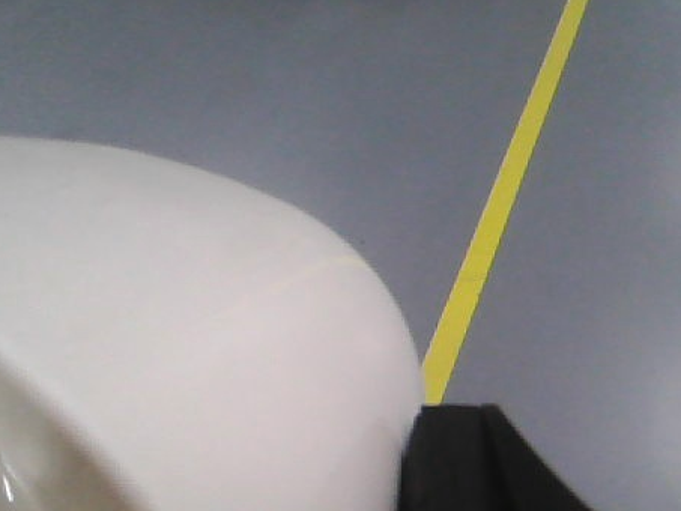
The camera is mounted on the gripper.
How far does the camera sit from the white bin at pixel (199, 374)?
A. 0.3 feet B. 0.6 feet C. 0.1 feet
A. 0.3 feet
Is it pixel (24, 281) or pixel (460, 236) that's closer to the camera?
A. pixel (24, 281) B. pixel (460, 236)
A. pixel (24, 281)
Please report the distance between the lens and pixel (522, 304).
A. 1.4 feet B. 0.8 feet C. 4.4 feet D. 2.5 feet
C. 4.4 feet
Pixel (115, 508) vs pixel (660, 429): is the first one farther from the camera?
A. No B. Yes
A. No
